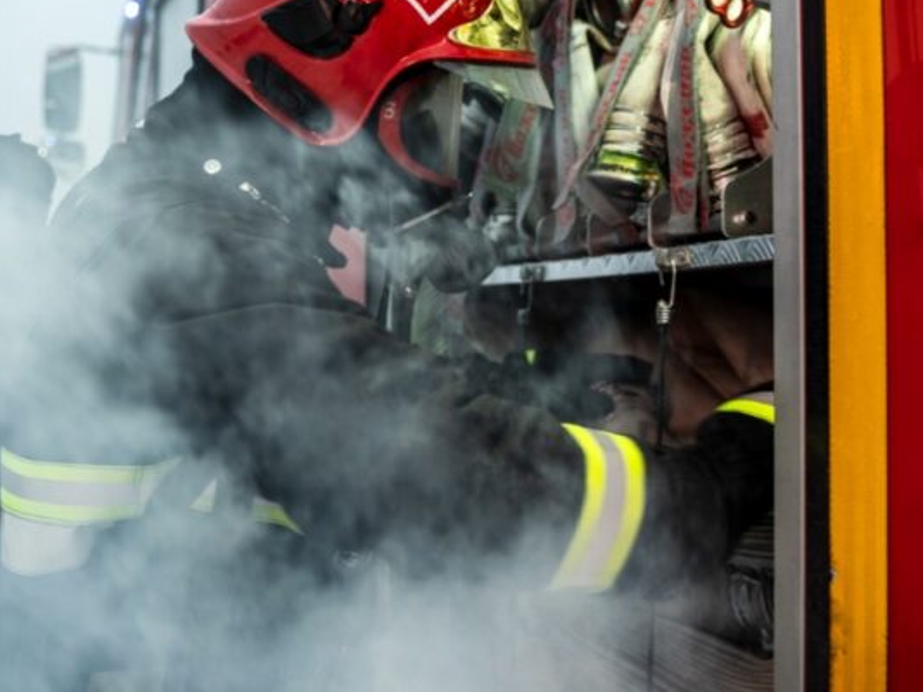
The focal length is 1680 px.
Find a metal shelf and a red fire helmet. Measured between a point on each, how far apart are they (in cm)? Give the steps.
Metal shelf: pixel (640, 263), depth ≈ 175.3 cm
Red fire helmet: pixel (356, 4), depth ≈ 164.0 cm
Gap in the image plane ≈ 38.7 cm
Depth gap = 175.3 - 164.0 = 11.3 cm
Distance = √(gap in the image plane² + depth gap²) = √(38.7² + 11.3²) = 40.3 cm
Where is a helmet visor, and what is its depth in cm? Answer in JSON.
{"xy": [503, 82], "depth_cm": 172.9}
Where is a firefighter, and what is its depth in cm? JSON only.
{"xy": [291, 371], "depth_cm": 138.6}
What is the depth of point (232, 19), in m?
1.680
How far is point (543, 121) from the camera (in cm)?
206.7
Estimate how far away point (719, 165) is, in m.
1.695
